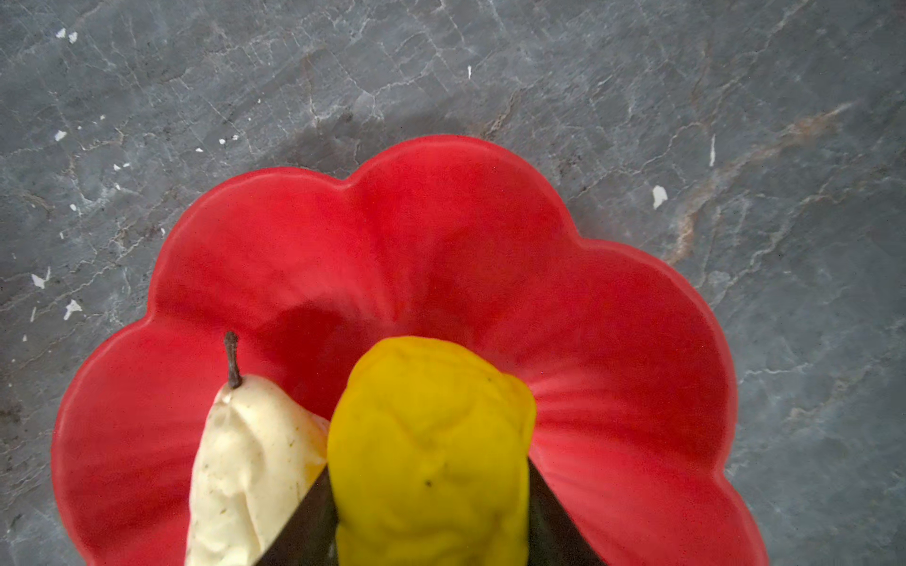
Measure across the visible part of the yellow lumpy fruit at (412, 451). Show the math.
Physical span ≈ 5.1 cm
Edges: (327, 451), (527, 451)
Apparent span = 527 − 327 = 200 px
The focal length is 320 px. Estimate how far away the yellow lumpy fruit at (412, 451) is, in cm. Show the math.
Distance = focal length × physical span ÷ apparent span = 320 × 5.1 ÷ 200 = 8.2 cm
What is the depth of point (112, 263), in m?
0.17
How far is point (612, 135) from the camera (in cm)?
16.2
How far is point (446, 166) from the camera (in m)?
0.12
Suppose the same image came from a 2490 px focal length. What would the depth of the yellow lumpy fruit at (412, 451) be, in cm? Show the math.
Distance = focal length × physical span ÷ apparent span = 2490 × 5.1 ÷ 200 = 63.5 cm
